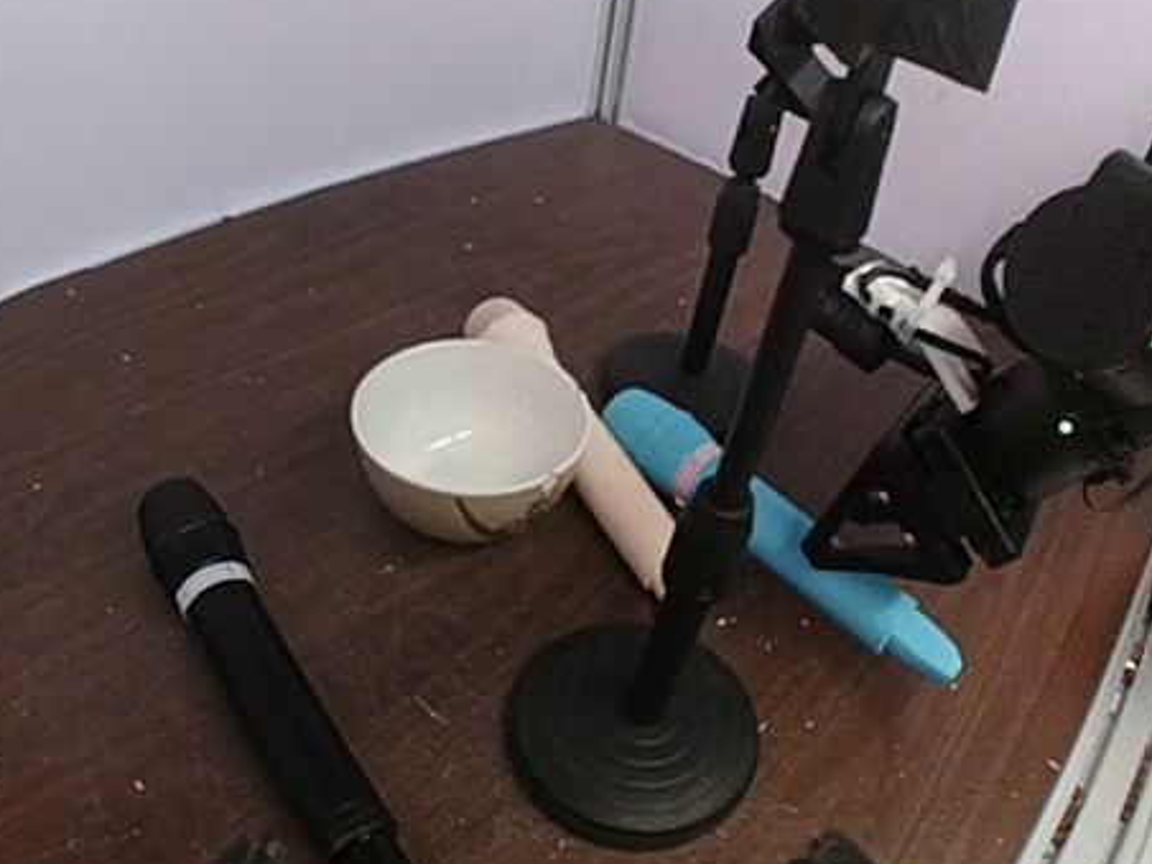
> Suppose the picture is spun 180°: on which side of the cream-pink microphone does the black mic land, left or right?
Right.
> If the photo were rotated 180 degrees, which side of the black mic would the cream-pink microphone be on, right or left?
Left.
